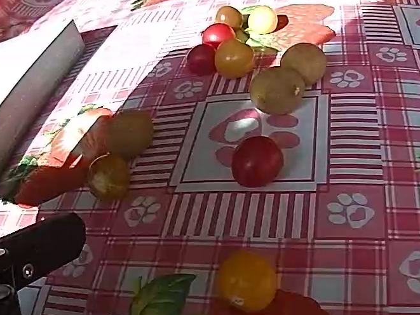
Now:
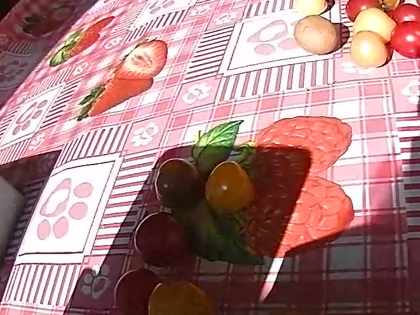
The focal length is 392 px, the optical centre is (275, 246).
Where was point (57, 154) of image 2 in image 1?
[113, 27]
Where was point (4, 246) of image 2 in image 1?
[66, 72]
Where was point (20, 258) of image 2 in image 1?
[85, 73]
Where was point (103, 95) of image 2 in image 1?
out of view
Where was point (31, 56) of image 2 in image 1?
out of view
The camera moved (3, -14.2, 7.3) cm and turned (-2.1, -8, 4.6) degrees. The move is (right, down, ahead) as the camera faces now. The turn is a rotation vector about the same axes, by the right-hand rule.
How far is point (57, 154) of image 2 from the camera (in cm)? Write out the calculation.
Same point in image 1: (113, 27)
Lens distortion: too large to triangulate
Depth by eye: about 24.6 cm
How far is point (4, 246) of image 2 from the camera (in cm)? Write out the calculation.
Same point in image 1: (66, 72)
Lens distortion: too large to triangulate
Depth by eye: about 21.1 cm
